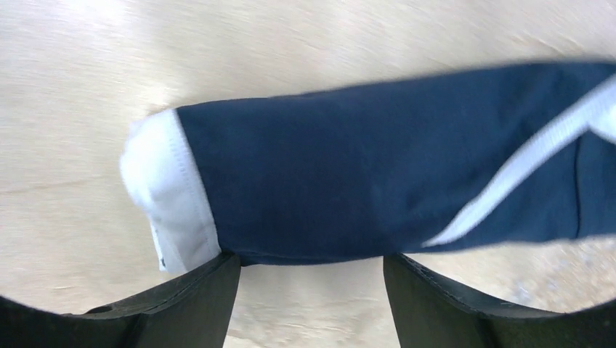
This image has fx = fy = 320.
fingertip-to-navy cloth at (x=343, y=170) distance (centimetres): 4.3
